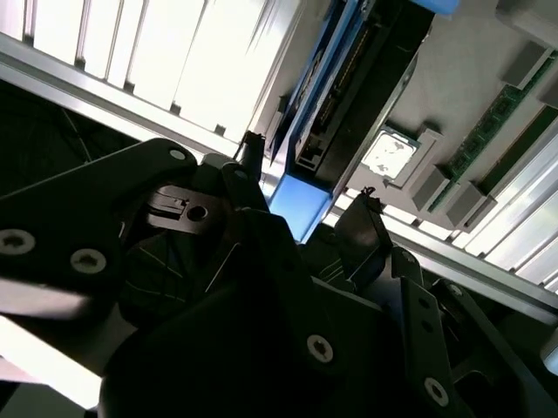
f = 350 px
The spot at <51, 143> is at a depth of 115.0cm.
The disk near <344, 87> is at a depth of 11.7cm.
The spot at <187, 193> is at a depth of 9.8cm.
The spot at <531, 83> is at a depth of 22.8cm.
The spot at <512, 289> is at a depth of 35.9cm.
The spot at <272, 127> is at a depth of 26.7cm.
